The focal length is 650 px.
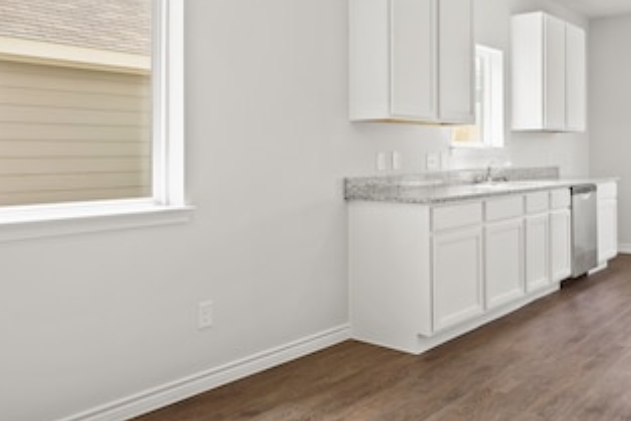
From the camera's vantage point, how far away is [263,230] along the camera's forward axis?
357 centimetres

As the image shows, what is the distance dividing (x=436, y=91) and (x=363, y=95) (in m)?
0.56

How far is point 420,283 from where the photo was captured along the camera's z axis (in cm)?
371

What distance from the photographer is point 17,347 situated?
2.69m

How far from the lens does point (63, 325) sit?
2.82 metres

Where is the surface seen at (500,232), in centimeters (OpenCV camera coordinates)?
(126, 15, 430)

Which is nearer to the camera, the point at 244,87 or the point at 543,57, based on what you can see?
the point at 244,87

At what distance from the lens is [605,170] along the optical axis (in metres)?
7.17

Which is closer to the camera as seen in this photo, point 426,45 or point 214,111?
point 214,111

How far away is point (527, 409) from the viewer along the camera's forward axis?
2.89 m

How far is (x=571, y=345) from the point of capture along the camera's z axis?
149 inches

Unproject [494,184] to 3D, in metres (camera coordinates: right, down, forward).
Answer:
(1.45, -0.21, 5.12)

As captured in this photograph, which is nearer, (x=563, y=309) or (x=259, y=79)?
(x=259, y=79)

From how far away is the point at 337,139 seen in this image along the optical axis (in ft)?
13.1

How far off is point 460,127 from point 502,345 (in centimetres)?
204

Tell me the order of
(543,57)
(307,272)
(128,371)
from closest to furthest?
1. (128,371)
2. (307,272)
3. (543,57)

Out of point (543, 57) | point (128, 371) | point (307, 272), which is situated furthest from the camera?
point (543, 57)

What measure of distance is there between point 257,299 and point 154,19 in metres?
1.51

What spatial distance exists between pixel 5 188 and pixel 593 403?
2.68m

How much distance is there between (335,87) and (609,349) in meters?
2.24

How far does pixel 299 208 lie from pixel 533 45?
3114 millimetres

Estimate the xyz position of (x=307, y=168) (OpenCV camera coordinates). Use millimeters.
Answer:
(-34, -251, 3805)

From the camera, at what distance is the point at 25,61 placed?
280 cm
